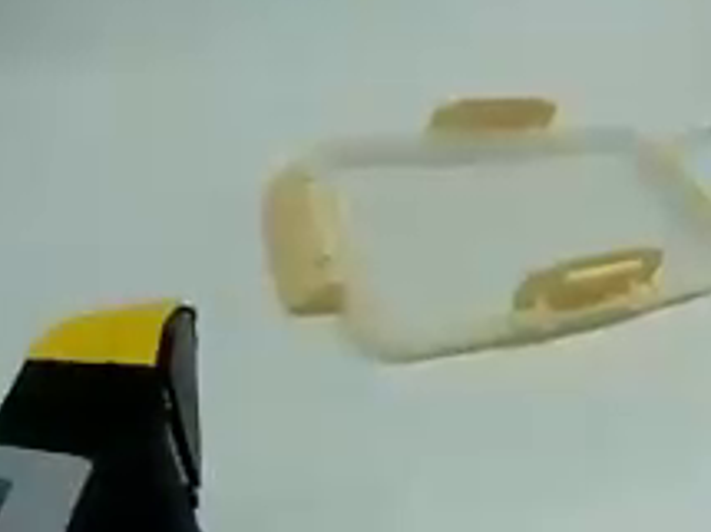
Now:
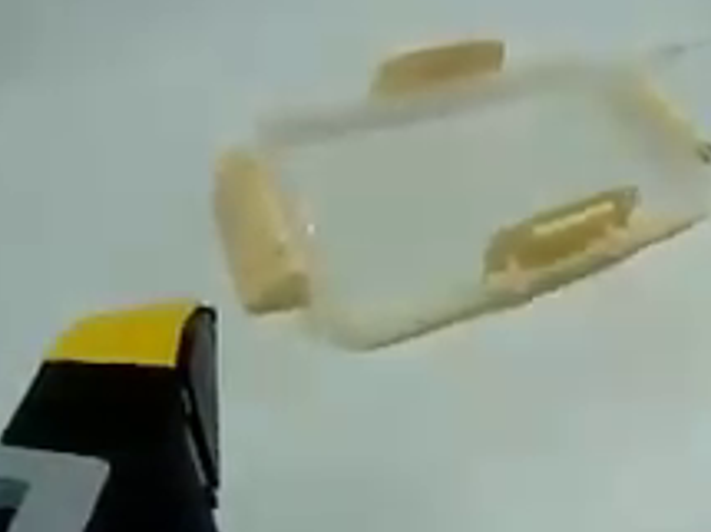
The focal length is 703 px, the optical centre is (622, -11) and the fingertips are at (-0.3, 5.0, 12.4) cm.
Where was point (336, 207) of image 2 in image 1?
[382, 229]
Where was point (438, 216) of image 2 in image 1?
[476, 251]
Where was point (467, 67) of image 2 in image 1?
[517, 121]
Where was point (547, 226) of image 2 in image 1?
[578, 273]
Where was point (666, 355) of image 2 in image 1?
[673, 407]
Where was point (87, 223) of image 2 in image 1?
[135, 207]
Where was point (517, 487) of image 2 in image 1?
[521, 508]
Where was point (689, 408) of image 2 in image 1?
[690, 458]
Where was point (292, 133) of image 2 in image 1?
[346, 158]
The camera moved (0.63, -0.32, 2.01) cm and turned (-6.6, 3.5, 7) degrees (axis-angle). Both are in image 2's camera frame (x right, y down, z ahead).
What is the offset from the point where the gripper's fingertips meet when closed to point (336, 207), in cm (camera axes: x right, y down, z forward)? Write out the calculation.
Match in image 1: (382, 229)
Lens distortion: too large to triangulate
Depth by eye: about 23.6 cm
Right of the camera: about -10.6 cm
Down from the camera: about 8.1 cm
Offset = (right, down, depth) - fingertips = (-10.6, 8.1, 23.6) - (-0.3, 5.0, 12.4) = (-10.3, 3.1, 11.2) cm
Would the fingertips close on that exact spot? no
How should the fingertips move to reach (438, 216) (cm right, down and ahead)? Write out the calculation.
Match in image 1: (476, 251)
Lens distortion: too large to triangulate
Depth by eye: about 24.7 cm
Right of the camera: about -6.9 cm
Down from the camera: about 8.5 cm
Offset = (right, down, depth) - fingertips = (-6.9, 8.5, 24.7) - (-0.3, 5.0, 12.4) = (-6.6, 3.5, 12.3) cm
Would the fingertips close on that exact spot? no
